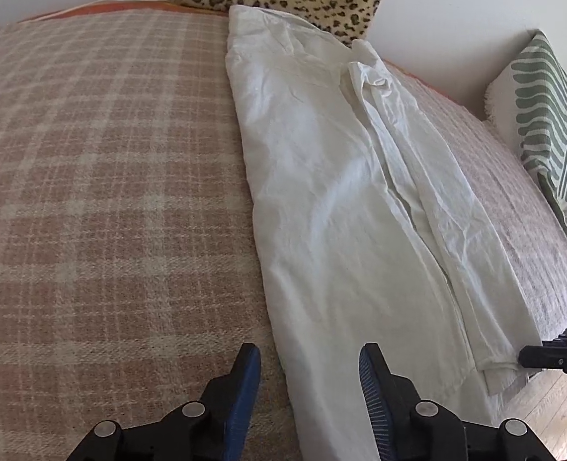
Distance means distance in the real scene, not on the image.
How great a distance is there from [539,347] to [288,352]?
0.20 meters

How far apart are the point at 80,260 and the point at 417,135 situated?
0.997 ft

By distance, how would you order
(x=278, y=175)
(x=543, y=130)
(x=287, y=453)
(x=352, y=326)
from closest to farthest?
(x=287, y=453), (x=352, y=326), (x=278, y=175), (x=543, y=130)

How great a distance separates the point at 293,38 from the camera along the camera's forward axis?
381 millimetres

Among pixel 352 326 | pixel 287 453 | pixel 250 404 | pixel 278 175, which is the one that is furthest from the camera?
pixel 278 175

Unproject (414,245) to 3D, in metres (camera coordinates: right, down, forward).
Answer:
(0.084, 0.008, 0.185)

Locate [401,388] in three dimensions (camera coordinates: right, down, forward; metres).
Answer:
(0.033, 0.045, 0.074)

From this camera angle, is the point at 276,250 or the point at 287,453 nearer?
the point at 287,453

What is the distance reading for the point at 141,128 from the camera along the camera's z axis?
0.629ft

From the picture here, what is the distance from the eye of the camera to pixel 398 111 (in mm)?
292

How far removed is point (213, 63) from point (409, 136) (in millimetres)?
213

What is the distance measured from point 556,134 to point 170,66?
104.7 cm

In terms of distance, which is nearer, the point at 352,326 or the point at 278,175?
the point at 352,326

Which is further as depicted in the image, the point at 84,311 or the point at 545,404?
the point at 545,404

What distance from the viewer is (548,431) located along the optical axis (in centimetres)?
59.7

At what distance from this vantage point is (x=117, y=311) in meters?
0.12

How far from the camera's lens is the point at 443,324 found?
15.9 centimetres

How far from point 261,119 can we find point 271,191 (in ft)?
0.23

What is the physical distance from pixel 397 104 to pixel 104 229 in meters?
0.30

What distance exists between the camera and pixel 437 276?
176 mm

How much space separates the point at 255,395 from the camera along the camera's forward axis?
0.09 m

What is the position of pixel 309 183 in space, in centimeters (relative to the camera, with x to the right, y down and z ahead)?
(1.5, -2.8, 18.4)

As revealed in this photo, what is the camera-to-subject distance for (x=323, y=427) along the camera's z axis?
0.352 feet
